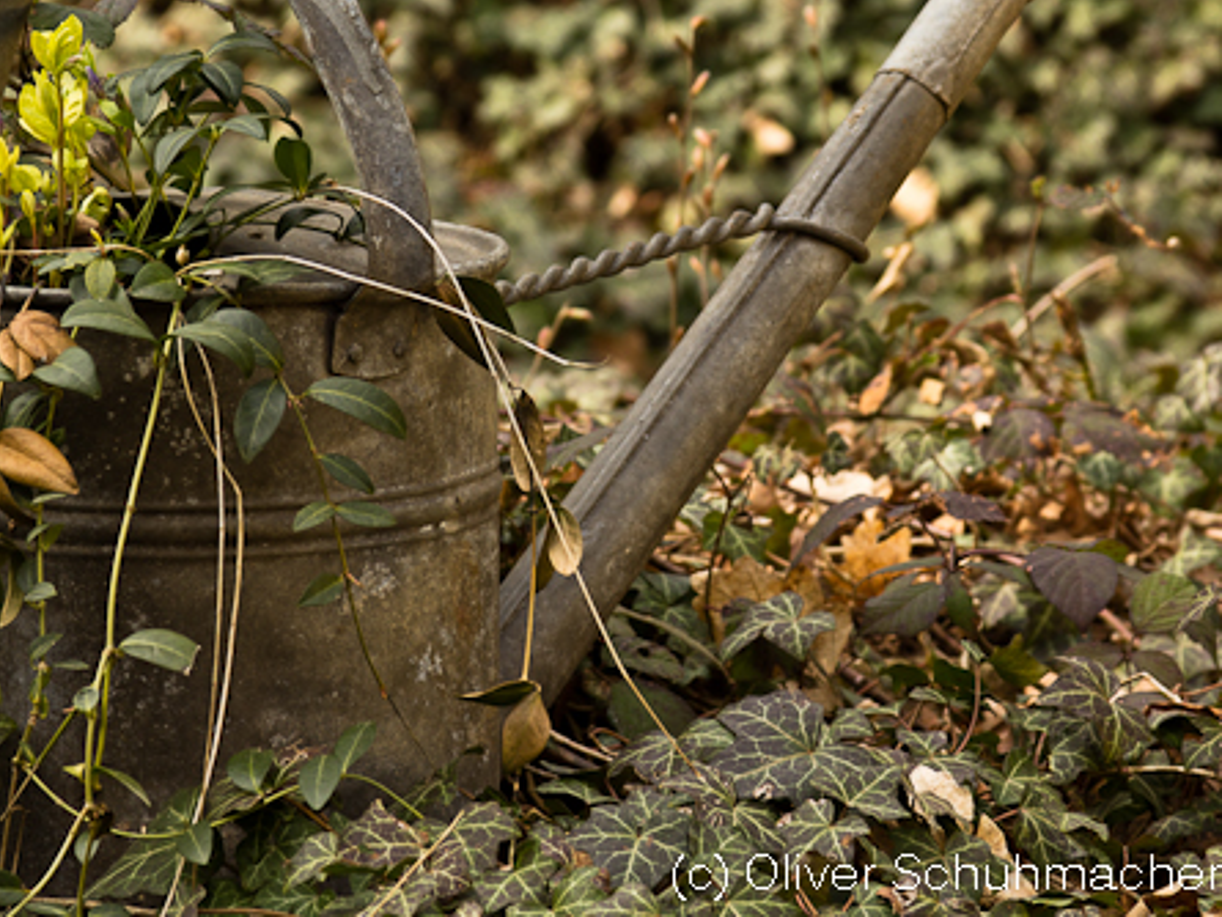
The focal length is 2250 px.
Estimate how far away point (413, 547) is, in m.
0.851
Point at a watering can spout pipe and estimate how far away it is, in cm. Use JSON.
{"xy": [753, 319], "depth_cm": 95.5}
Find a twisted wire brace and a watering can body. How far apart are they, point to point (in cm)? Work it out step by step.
Twisted wire brace: at (668, 251), depth ≈ 89.0 cm
Watering can body: at (193, 550), depth ≈ 82.2 cm
Offset in the image plane ≈ 21.3 cm
Depth offset = 89.0 - 82.2 = 6.8 cm
Distance = √(offset in the image plane² + depth offset²) = √(21.3² + 6.8²) = 22.4 cm
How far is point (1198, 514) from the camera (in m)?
1.209
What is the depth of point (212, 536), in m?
0.822
